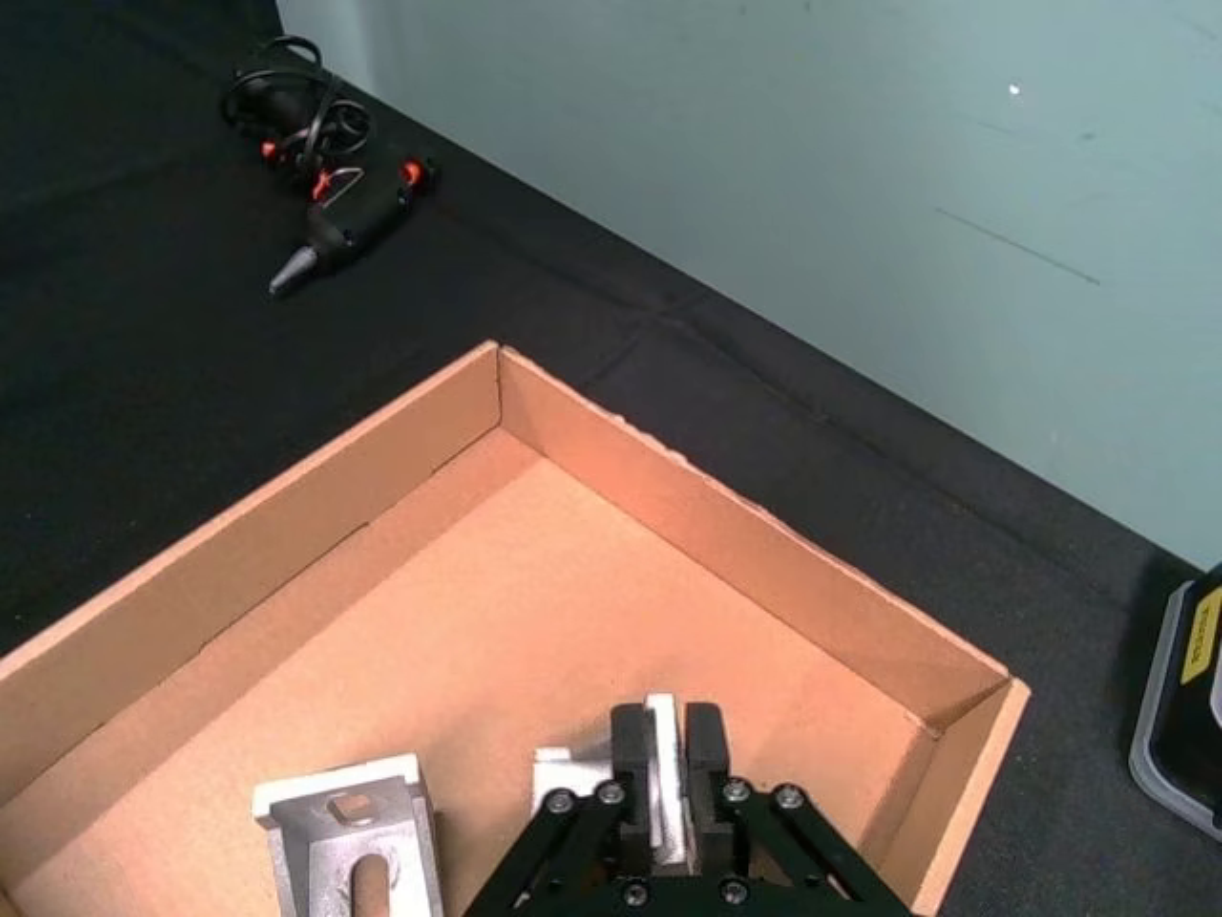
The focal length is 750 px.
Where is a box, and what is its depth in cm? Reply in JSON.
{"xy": [493, 564], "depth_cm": 25.3}
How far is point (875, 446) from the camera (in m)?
0.310
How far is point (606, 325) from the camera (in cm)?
34.3
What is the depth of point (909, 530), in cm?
28.4
